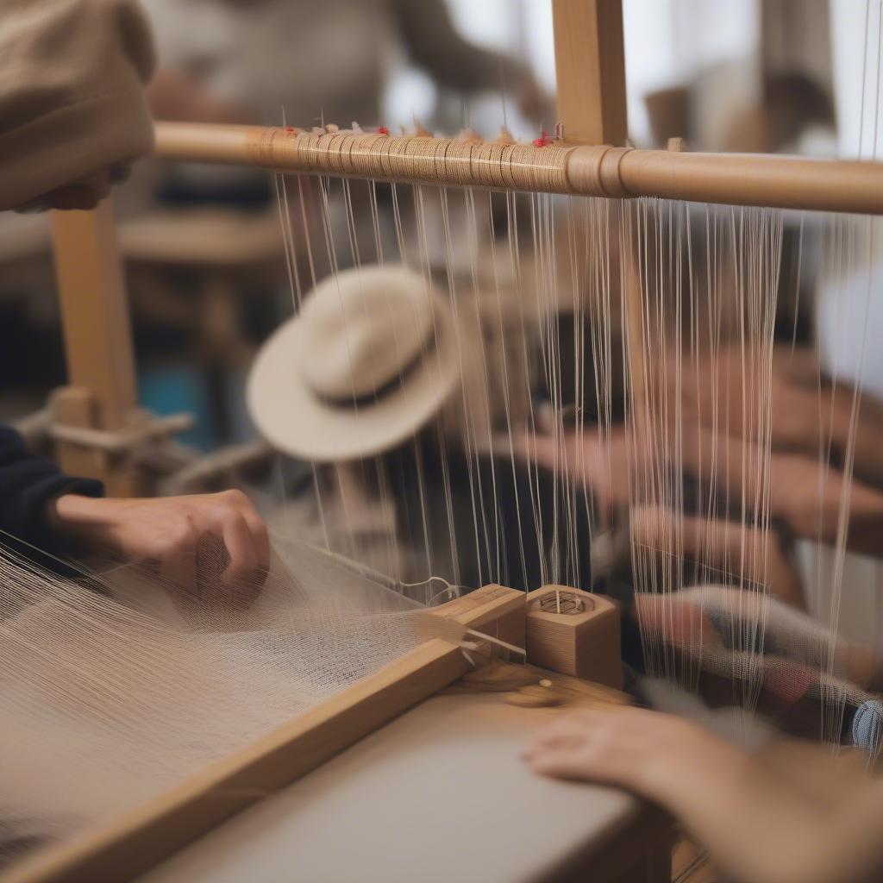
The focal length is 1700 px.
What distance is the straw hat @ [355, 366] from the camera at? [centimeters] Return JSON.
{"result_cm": 207.5}
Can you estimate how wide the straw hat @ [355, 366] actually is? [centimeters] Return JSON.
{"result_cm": 27.6}
